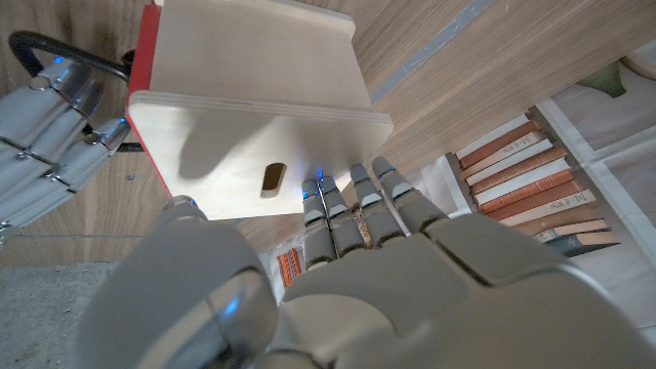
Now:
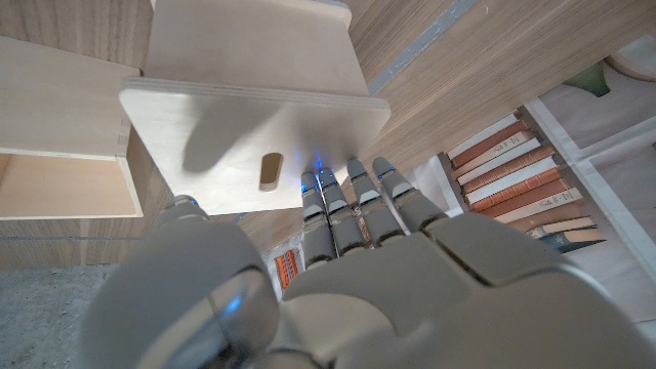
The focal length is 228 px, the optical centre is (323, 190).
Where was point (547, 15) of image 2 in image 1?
[567, 14]
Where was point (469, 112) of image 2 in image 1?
[480, 111]
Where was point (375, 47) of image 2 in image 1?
[392, 45]
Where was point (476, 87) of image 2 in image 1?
[488, 87]
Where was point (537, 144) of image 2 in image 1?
[549, 144]
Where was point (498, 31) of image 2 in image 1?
[516, 29]
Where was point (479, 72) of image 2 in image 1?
[493, 71]
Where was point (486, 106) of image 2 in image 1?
[497, 105]
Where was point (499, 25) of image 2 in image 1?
[518, 23]
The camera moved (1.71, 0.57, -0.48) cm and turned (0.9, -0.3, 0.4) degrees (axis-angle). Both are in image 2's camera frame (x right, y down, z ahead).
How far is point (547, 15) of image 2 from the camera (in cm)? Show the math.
Same point in image 1: (567, 14)
Lens distortion: small, but non-square pixels can throw off triangulation
Depth ≈ 28.2 cm
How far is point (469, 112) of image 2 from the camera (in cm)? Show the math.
Same point in image 1: (480, 111)
Lens distortion: small, but non-square pixels can throw off triangulation
Depth ≈ 41.8 cm
